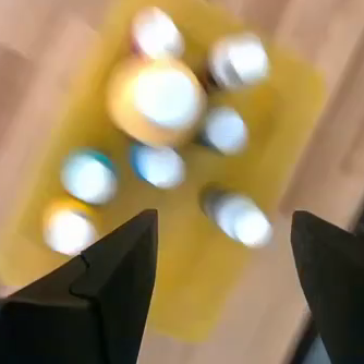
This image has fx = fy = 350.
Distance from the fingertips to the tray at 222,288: 11 in.
